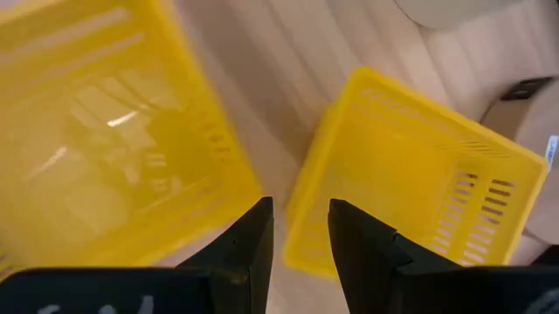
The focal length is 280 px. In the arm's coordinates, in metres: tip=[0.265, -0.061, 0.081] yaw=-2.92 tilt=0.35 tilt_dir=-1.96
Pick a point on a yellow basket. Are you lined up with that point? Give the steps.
Yellow basket: at (430, 171)
Spot straight below the gripper: (267, 174)
Offset right in the picture ≈ 0.135 m
Offset up in the picture ≈ -0.001 m
Picture right, in the arm's axes = (cos(yaw), sin(yaw)) = (cos(-2.92), sin(-2.92)) = (-0.976, -0.220)
Picture up, in the arm's axes = (-sin(yaw), cos(yaw)) = (0.220, -0.976)
Move = offset right × picture right + offset up × picture up = 0.135 × (-0.976, -0.220) + (-0.001) × (0.220, -0.976) = (-0.132, -0.029) m
Target = tip + move = (0.265, -0.061) + (-0.132, -0.029) = (0.133, -0.090) m
Length of the move = √((-0.132)² + (-0.029)²) = 0.135 m
Lined up (within 0.02 m)? 0.135 ≥ 0.02, so no
